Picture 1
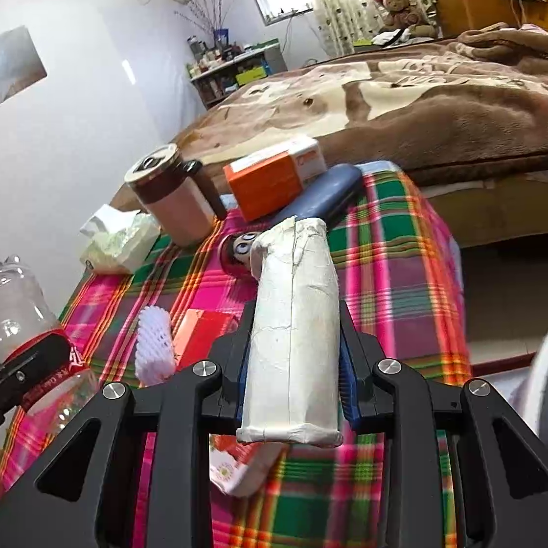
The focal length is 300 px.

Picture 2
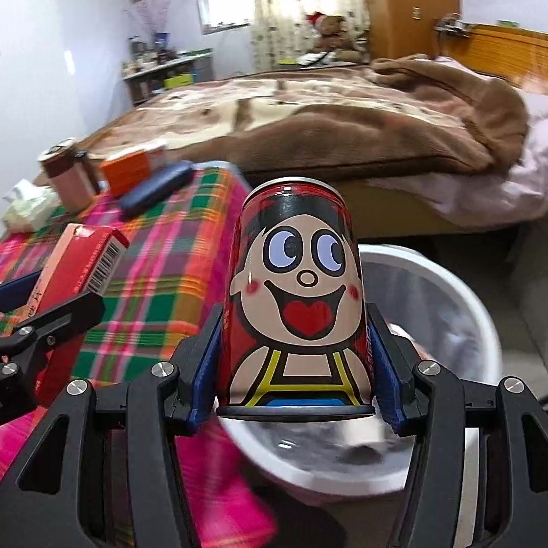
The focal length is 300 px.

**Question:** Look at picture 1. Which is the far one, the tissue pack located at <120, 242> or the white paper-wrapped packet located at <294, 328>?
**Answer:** For the tissue pack located at <120, 242> versus the white paper-wrapped packet located at <294, 328>, the deeper object is the tissue pack.

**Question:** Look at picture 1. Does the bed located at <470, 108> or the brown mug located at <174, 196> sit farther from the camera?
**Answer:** Between the bed located at <470, 108> and the brown mug located at <174, 196>, the greater distance from the camera belongs to the bed.

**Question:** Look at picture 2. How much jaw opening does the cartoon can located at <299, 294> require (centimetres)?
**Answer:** The real width of the cartoon can located at <299, 294> is roughly 4.5 centimeters.

